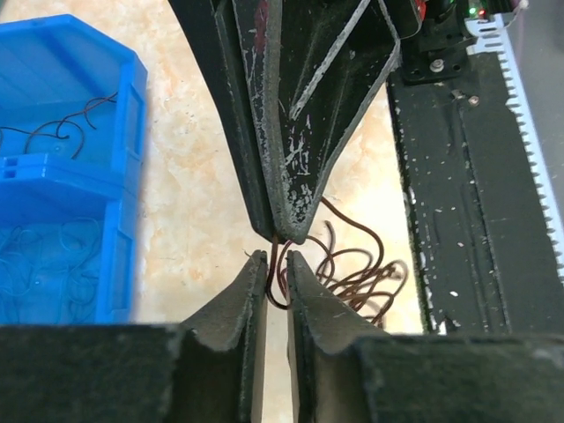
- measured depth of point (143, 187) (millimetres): 407
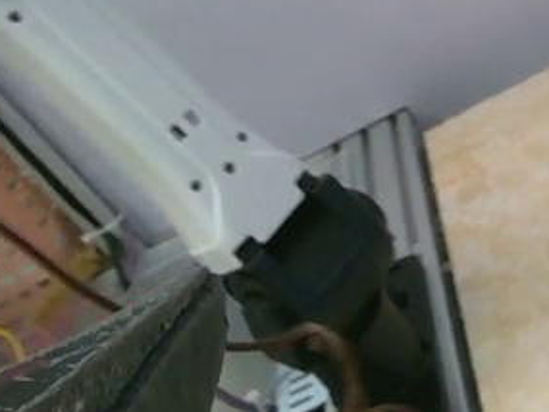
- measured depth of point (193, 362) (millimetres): 135
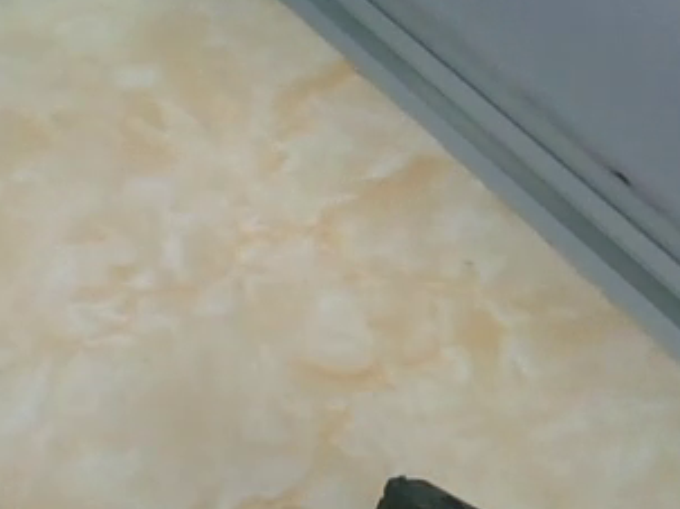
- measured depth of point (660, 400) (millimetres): 294
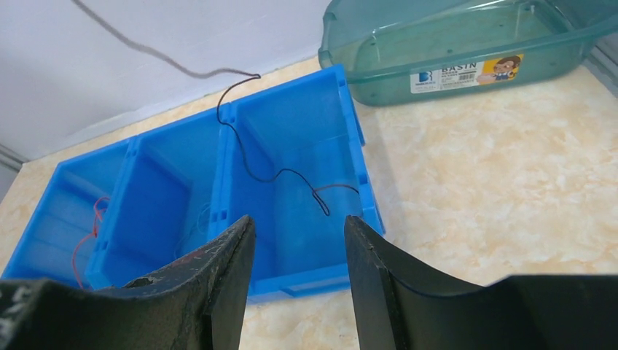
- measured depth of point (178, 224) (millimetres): 465
